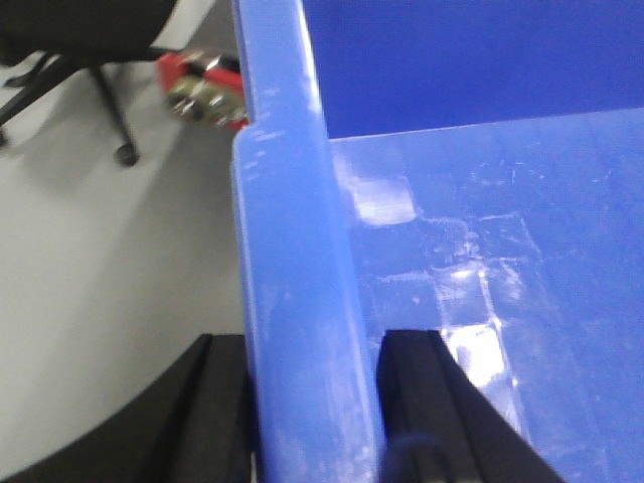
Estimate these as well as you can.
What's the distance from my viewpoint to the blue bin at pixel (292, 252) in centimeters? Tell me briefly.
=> Approximately 10.6 cm.
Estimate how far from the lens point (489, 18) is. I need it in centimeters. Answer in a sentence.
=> Its depth is about 27.1 cm.
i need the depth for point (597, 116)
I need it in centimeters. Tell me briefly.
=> Somewhere near 31.9 cm.
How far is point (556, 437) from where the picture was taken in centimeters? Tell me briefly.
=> Roughly 24.3 cm.
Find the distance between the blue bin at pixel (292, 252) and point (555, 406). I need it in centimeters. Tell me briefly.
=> About 21.5 cm, straight-line.
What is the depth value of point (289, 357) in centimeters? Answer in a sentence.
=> The camera is 9.3 cm from point (289, 357).
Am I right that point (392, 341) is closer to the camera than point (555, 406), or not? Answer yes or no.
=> Yes
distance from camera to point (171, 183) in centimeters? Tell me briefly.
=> Approximately 134.9 cm.
